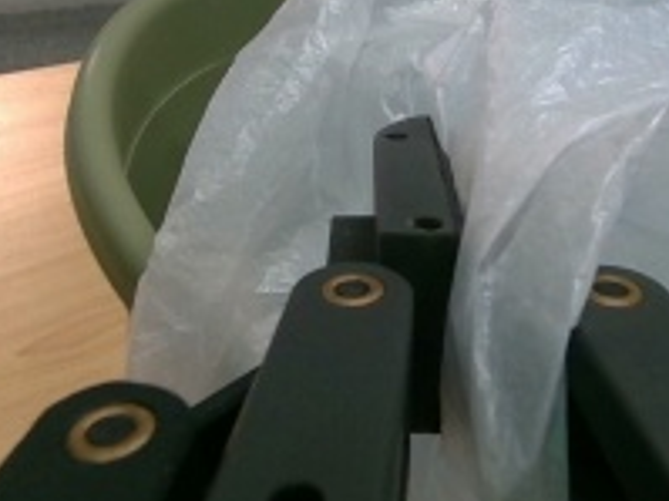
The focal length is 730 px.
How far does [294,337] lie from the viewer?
70 mm

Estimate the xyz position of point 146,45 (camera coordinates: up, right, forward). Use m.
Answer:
(0.053, -0.048, 0.190)

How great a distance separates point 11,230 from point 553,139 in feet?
1.176

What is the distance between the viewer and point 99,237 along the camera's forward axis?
0.413ft

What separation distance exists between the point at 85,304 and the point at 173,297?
26.7 centimetres

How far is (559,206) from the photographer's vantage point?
82mm

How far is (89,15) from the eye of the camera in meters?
1.736

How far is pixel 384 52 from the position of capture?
13.4 cm

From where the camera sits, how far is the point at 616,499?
0.216 ft

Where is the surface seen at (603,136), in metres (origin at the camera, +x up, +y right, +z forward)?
(0.014, 0.033, 0.087)

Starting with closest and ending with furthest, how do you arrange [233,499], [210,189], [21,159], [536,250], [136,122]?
[233,499] → [536,250] → [210,189] → [136,122] → [21,159]

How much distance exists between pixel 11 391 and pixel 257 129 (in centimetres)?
24.6

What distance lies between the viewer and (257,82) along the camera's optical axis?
5.41 inches

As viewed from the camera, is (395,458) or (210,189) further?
(210,189)

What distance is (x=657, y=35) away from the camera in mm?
113

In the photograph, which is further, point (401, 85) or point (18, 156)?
point (18, 156)

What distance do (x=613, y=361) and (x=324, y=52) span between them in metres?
0.090

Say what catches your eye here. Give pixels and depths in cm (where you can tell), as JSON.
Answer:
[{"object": "bin", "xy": [139, 116], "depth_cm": 19.5}, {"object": "bag", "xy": [626, 102]}]
